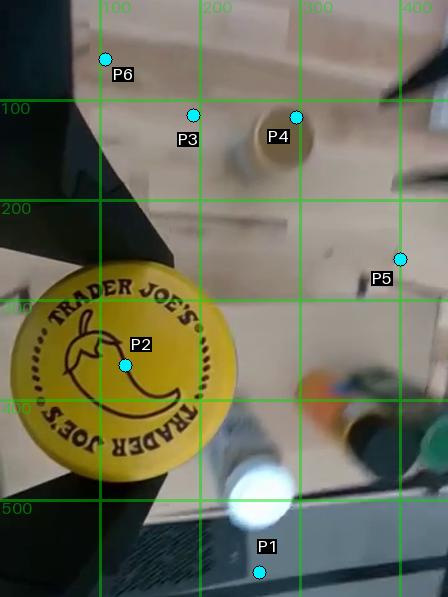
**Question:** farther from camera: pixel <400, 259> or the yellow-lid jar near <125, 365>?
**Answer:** pixel <400, 259>

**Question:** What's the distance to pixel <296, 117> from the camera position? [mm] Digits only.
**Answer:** 369

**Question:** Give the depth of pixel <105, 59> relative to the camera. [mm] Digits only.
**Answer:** 425

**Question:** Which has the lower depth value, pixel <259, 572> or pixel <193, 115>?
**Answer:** pixel <193, 115>

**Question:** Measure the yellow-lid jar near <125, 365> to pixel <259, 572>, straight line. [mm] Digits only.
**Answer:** 1746

